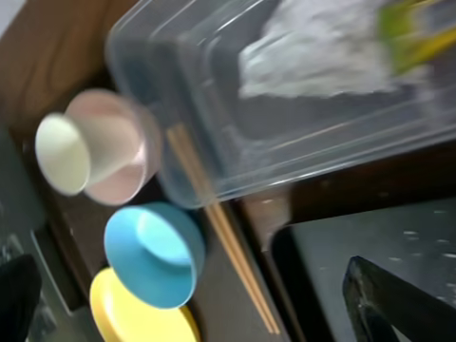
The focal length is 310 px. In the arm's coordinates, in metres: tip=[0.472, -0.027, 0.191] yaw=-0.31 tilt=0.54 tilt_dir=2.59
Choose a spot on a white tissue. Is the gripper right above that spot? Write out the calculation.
White tissue: at (316, 57)
Spot straight below the gripper: (307, 150)
Gap right in the picture ≈ 0.002 m
Gap up in the picture ≈ 0.072 m
Picture right, in the arm's axes = (cos(yaw), sin(yaw)) = (cos(-0.31), sin(-0.31)) = (0.952, -0.305)
Picture up, in the arm's axes = (-sin(yaw), cos(yaw)) = (0.305, 0.952)
Move = gap right × picture right + gap up × picture up = 0.002 × (0.952, -0.305) + 0.072 × (0.305, 0.952) = (0.024, 0.068) m
New position = tip + move = (0.472, -0.027) + (0.024, 0.068) = (0.496, 0.041) m
Length of the move = √(0.024² + 0.068²) = 0.072 m
Lined up (within 0.02 m)? 0.072 ≥ 0.02, so no
